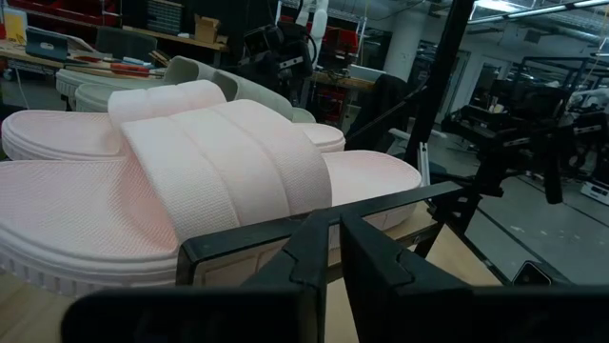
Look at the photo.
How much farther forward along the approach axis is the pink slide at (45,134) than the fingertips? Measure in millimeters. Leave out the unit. 78
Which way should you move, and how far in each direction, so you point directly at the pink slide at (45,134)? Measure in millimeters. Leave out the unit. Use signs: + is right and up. -163, 16
